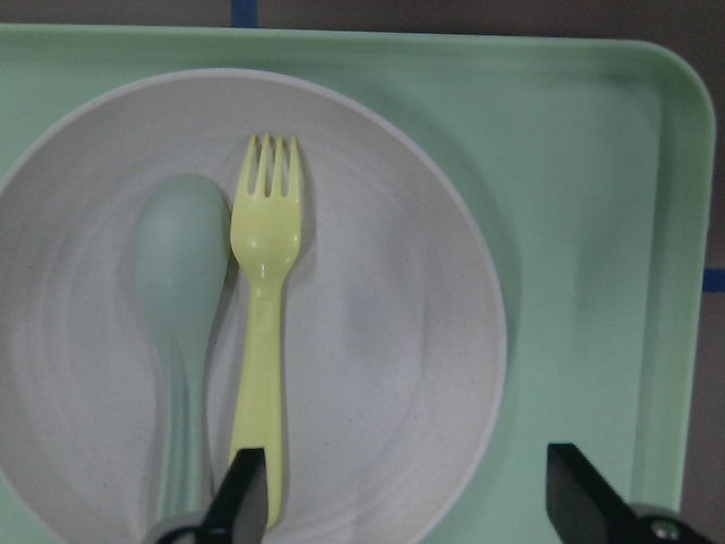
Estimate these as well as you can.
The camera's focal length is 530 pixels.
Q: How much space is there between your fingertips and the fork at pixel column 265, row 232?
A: Around 97 millimeters.
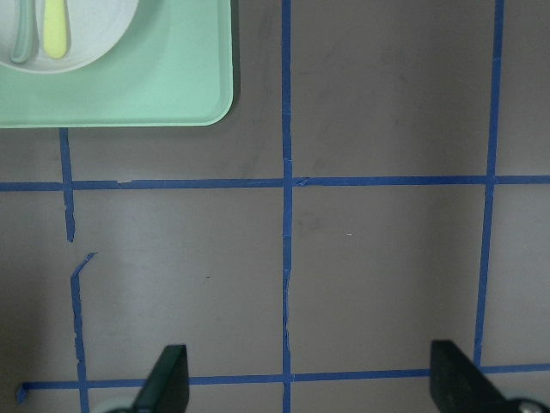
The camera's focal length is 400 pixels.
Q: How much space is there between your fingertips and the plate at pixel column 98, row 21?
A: Around 406 millimeters.
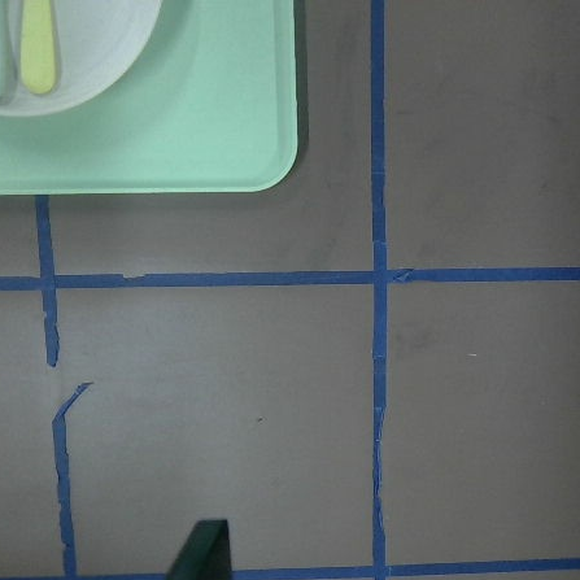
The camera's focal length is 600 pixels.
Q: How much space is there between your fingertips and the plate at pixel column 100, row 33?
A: Around 405 millimeters.
